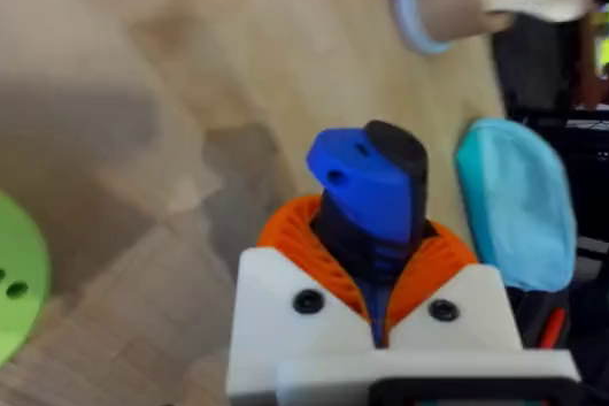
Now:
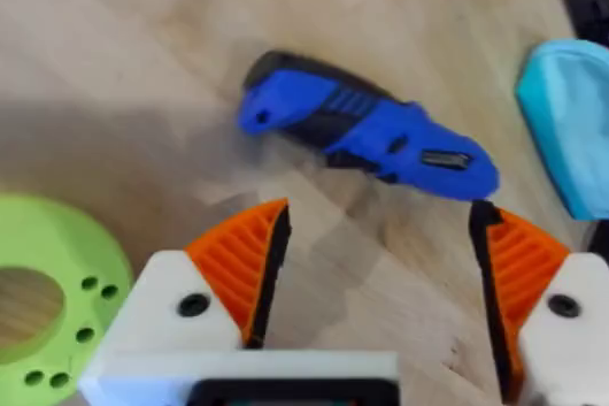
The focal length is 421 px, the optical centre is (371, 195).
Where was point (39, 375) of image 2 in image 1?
out of view
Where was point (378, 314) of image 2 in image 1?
hidden
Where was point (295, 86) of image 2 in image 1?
moved
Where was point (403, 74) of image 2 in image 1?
[361, 121]
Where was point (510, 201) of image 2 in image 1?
hidden
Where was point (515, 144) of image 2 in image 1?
[447, 206]
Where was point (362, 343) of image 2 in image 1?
hidden
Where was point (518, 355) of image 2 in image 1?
on the gripper
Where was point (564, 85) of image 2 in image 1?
[498, 160]
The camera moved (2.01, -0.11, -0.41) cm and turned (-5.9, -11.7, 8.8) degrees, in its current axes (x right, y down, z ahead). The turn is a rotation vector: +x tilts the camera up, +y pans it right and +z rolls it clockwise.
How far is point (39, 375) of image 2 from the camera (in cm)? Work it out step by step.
In image 1: out of view, so can't triangulate
Depth ~ 17.1 cm
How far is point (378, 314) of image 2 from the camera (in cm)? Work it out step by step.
In image 1: hidden, so can't triangulate
Depth ~ 31.0 cm
